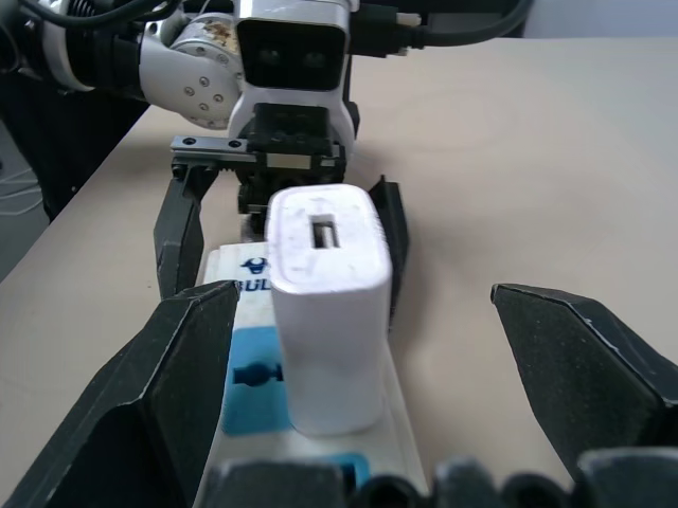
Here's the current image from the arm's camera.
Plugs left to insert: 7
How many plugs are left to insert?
There are 7 plugs left to insert.
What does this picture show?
It shows a robot gripper at a white charger over a white and blue power strip on a table, seen between the open jaws of another gripper.
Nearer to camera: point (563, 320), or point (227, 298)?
point (563, 320)
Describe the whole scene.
A white charger with a USB port on top stands between the dark fingers of a robot arm's gripper, above a white and blue power strip on a beige table. The dark jaws of another gripper reach in from the left and right edges of the view. Cables run along the robot arm at the top.
